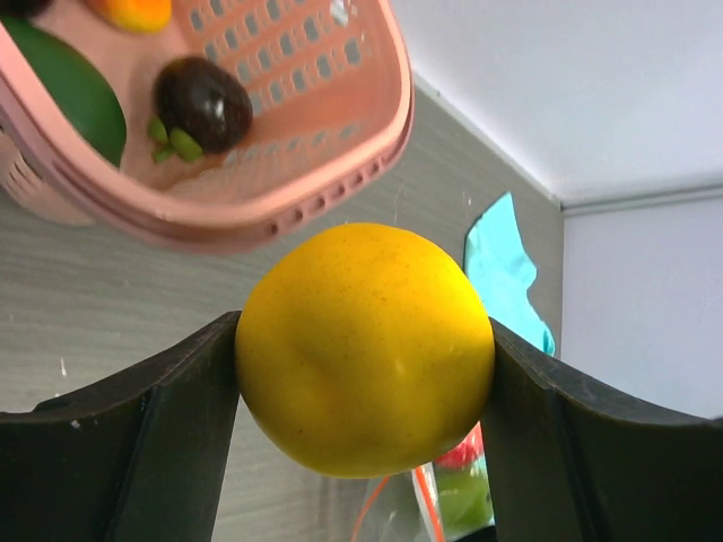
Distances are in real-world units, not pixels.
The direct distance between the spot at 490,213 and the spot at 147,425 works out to 65.9 cm.
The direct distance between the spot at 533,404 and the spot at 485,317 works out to 3.5 cm.
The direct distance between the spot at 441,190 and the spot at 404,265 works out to 49.9 cm.
